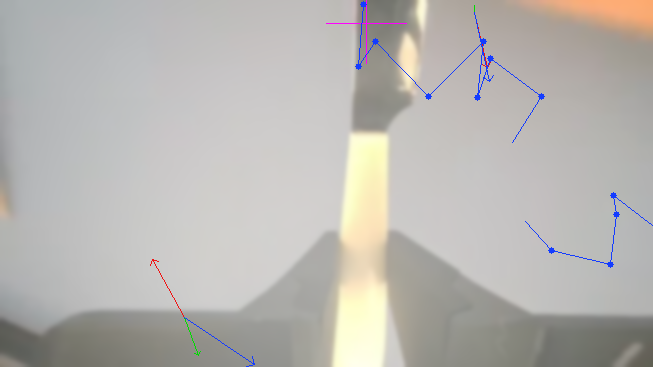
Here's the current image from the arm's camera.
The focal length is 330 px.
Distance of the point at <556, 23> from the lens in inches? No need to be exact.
6

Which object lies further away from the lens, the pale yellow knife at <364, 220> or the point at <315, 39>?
point at <315, 39>

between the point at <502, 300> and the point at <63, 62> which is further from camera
point at <63, 62>

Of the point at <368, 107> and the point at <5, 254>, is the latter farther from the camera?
yes

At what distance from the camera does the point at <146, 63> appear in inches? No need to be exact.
7

